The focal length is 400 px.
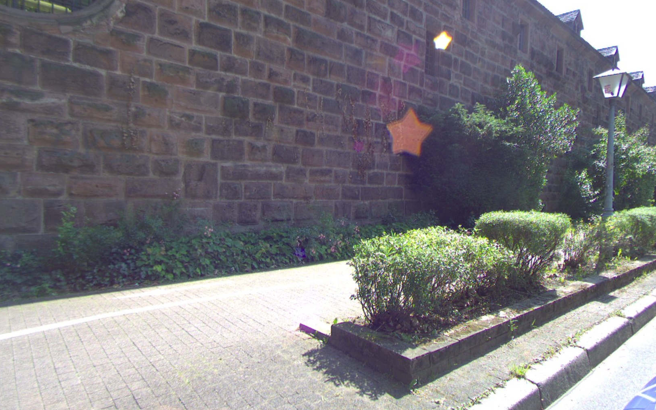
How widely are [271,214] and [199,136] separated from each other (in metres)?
2.11

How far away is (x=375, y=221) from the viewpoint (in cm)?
1047

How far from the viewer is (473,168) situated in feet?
36.2

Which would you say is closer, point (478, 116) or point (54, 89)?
point (54, 89)

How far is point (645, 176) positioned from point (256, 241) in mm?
23309

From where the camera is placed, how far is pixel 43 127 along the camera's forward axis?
18.8 feet

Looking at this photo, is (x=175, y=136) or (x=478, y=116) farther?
(x=478, y=116)

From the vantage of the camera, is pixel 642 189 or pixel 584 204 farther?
pixel 642 189

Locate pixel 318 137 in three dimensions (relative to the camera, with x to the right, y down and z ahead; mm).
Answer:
(-207, -1489, 9171)

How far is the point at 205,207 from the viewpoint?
293 inches

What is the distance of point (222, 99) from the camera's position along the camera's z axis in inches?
298

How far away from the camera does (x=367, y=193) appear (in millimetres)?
10321

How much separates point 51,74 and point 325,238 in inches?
197

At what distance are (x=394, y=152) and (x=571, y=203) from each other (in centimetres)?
1050

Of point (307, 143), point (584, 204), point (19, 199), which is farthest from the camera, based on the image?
point (584, 204)

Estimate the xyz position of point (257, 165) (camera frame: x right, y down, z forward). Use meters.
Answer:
(-1.43, -0.77, 8.13)

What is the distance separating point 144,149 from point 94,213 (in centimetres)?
125

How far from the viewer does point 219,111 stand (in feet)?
24.7

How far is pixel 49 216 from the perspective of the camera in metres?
5.84

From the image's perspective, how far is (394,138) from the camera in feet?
35.8

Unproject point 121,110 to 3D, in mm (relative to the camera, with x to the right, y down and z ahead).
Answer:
(-3319, -1463, 6406)

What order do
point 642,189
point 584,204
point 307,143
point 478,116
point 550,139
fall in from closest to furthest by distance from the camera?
point 307,143 → point 478,116 → point 550,139 → point 584,204 → point 642,189

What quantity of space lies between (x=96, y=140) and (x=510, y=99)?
462 inches
